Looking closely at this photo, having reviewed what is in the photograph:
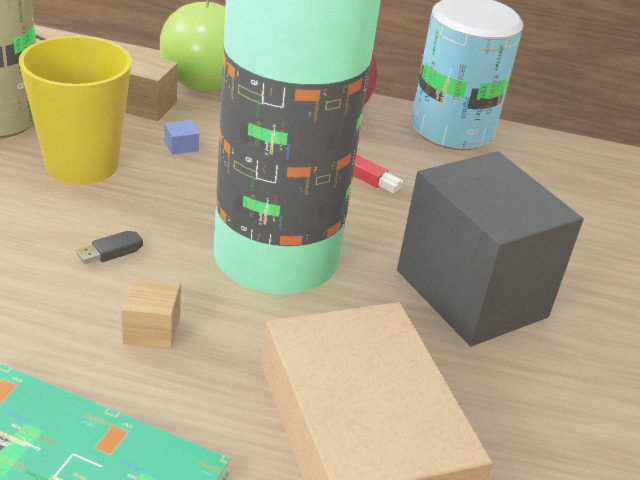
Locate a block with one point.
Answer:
[181, 137]

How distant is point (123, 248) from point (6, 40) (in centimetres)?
18.7

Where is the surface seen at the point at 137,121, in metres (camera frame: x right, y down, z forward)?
(-0.151, -0.098, 0.751)

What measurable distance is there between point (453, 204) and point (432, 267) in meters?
0.054

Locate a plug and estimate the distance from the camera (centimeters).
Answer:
[111, 247], 60.3 centimeters

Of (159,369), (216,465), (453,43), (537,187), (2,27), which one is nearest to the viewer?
(216,465)

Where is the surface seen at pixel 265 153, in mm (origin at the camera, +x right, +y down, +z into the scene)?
(-32, -51, 535)

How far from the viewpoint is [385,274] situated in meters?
0.626

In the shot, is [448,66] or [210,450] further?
[448,66]

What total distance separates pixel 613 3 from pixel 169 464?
74.6cm

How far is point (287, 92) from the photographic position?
0.508 meters

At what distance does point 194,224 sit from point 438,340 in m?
0.194

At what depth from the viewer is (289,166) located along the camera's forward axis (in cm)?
53.7

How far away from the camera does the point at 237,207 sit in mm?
568

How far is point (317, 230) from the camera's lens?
0.574 m

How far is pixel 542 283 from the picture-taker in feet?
1.894

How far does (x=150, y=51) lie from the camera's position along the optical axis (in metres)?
0.853

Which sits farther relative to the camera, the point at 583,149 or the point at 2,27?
the point at 583,149

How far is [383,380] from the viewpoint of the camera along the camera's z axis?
0.492 m
